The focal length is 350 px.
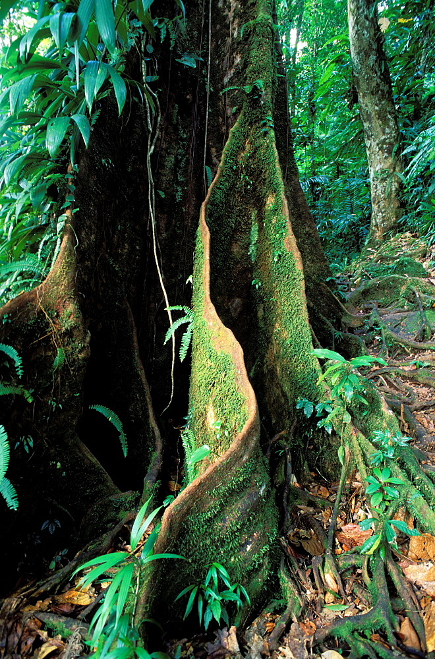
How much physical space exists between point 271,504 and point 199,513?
1.77 feet

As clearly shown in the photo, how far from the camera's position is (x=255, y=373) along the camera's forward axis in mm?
3369

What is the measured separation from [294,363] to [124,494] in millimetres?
1746

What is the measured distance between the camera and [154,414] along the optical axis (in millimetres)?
3268

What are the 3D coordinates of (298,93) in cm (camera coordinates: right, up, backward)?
(221, 641, -960)

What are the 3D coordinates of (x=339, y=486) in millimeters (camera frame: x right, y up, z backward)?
(908, -1169, -2637)

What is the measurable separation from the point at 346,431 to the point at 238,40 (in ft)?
13.6

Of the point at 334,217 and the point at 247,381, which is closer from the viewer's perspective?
the point at 247,381

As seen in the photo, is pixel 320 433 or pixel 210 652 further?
pixel 320 433

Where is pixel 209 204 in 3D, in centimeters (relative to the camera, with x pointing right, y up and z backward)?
(-7, 119, -336)

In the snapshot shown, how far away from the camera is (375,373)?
3.44 metres

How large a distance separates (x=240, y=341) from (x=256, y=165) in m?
1.78

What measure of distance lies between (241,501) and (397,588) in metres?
0.97

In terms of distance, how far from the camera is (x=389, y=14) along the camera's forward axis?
709cm

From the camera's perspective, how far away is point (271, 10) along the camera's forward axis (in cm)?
383

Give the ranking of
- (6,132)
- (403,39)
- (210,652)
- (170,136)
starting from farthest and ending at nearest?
(403,39)
(170,136)
(6,132)
(210,652)

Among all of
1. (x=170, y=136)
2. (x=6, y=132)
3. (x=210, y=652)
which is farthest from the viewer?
(x=170, y=136)

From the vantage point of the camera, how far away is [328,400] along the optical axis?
274cm

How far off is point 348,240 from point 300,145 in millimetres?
3145

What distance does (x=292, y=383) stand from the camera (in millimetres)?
3043

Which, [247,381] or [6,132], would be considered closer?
[247,381]

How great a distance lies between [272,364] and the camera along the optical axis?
327cm

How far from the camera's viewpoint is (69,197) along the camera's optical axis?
2.75 meters
